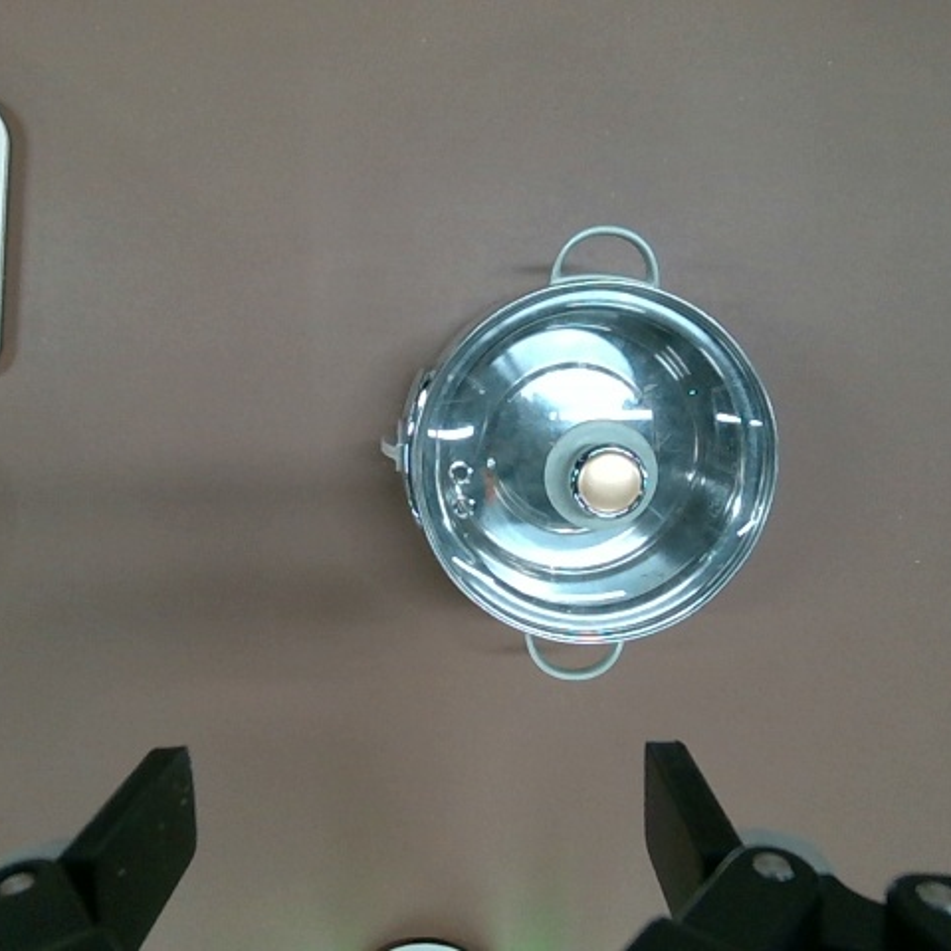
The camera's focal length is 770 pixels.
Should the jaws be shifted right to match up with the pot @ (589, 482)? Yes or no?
yes
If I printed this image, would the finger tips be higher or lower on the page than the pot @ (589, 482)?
The finger tips are lower in the image.
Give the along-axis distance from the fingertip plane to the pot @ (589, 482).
Something like 296 mm.
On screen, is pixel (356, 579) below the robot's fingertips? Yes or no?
No.
